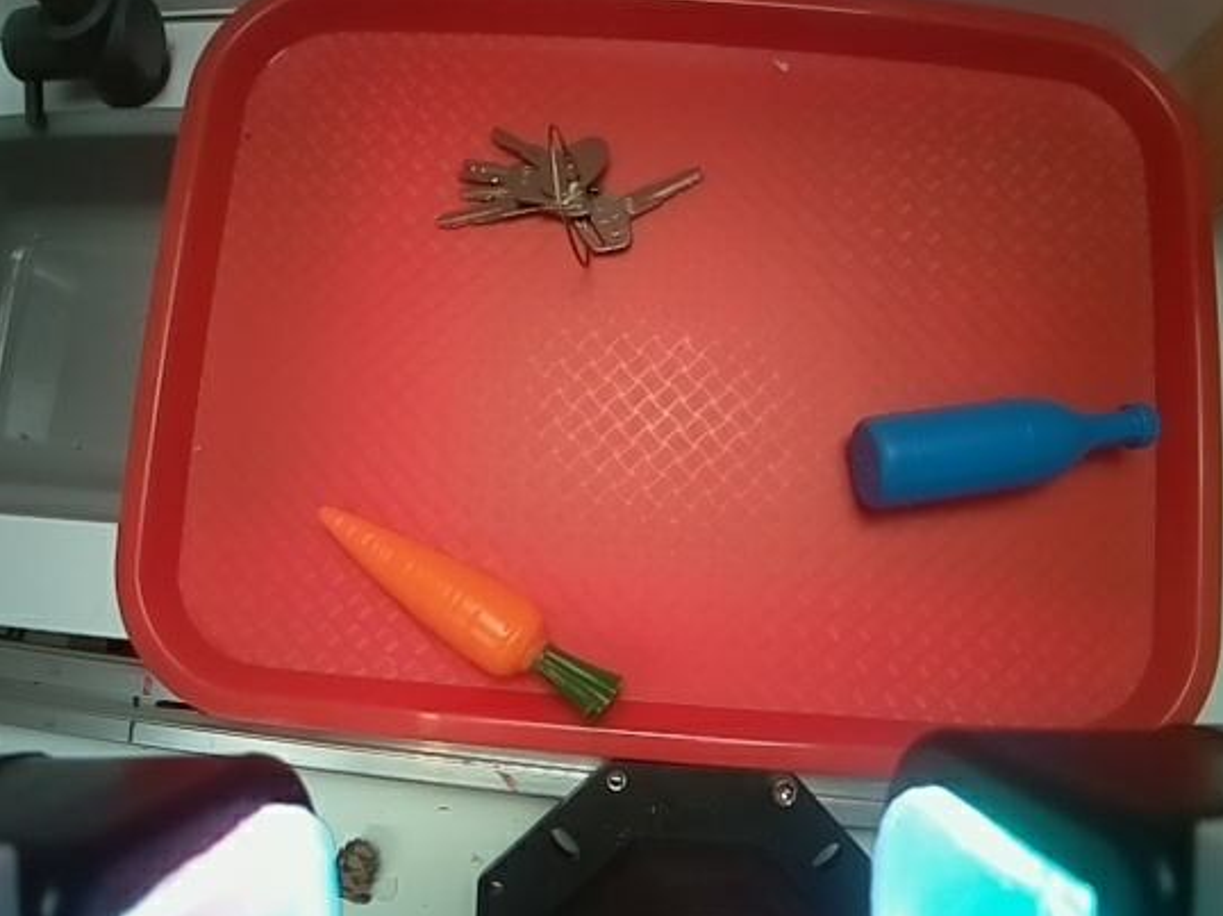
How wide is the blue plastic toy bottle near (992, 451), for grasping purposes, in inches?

1.3 in.

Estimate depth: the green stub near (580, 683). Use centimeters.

27.2 cm.

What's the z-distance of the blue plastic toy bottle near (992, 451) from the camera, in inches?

10.1 in.

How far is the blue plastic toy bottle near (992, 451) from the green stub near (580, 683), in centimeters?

16.7 cm.

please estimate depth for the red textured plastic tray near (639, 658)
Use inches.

11.2 in.

